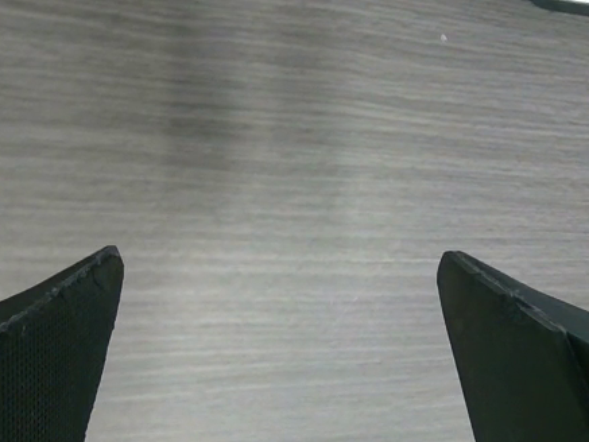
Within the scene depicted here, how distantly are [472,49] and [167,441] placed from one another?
229mm

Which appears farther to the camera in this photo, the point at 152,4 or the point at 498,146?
the point at 498,146

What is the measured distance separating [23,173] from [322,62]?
5.06 inches

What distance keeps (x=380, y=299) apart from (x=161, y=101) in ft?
0.448

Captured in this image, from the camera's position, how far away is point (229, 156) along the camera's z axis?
0.223m

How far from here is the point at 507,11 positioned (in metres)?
0.234

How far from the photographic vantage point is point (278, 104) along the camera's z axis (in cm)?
22.1

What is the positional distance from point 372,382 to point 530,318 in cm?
18.5

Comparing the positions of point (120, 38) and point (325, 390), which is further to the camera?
point (325, 390)

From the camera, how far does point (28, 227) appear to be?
21.2 centimetres

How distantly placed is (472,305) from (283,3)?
0.478 feet

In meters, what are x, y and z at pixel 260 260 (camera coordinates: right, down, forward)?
(-0.015, 0.018, 0.238)

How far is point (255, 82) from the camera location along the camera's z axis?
0.712 feet

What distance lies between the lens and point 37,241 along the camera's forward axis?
0.701ft

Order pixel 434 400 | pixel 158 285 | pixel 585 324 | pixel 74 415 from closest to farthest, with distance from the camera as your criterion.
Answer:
pixel 585 324 → pixel 74 415 → pixel 158 285 → pixel 434 400

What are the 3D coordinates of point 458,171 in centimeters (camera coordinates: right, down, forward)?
(7.8, -2.3, 25.0)

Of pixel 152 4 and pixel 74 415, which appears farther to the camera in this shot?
pixel 152 4

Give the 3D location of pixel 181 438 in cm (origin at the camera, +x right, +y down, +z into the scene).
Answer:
(-5.3, 10.2, 25.3)

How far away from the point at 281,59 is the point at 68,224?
0.361 ft

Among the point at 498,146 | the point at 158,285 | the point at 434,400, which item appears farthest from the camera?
the point at 434,400

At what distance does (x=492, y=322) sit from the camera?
113 mm

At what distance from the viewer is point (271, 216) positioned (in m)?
0.234

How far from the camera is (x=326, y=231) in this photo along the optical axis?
9.52 inches
